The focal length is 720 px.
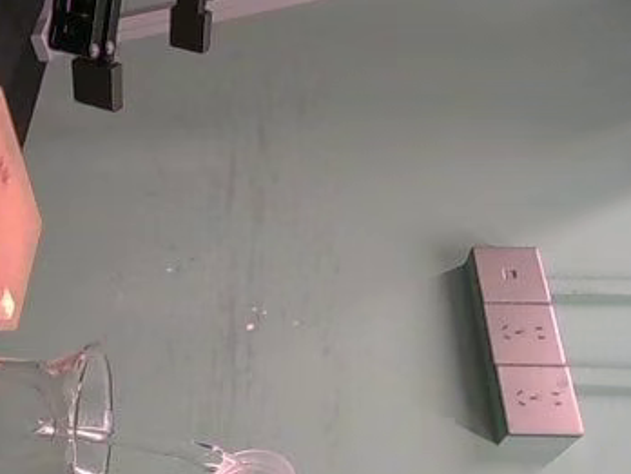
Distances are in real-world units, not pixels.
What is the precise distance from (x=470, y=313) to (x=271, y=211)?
28.9 centimetres

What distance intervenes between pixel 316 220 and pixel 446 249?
6.90 inches

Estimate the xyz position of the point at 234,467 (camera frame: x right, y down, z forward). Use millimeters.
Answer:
(-17, 48, 147)

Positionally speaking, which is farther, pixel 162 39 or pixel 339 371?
pixel 162 39

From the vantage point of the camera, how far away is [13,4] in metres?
0.519

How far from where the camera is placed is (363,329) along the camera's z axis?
88.7 centimetres

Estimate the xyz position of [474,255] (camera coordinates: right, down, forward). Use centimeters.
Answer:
(19.7, 2.4, 93.4)

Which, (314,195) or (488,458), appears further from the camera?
(314,195)

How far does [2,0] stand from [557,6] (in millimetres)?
1052

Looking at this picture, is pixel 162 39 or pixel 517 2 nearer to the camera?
pixel 162 39

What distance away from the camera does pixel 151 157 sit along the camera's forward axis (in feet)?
3.302

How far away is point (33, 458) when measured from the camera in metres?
0.141

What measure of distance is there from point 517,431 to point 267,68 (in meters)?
0.654

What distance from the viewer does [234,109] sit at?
3.530ft

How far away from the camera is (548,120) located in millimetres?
1135

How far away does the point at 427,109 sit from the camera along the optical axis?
1119mm

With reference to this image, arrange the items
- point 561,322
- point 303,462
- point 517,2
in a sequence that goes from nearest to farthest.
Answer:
point 303,462 < point 561,322 < point 517,2

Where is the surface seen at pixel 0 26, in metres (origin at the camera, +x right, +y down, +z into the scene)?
(-0.225, -0.152, 0.494)

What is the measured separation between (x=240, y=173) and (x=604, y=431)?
1.825 ft

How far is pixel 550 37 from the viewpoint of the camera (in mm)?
1252

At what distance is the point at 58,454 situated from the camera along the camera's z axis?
139mm

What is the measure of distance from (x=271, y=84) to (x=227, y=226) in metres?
0.279

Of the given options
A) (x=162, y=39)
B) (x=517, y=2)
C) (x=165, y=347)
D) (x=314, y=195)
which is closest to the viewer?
(x=165, y=347)
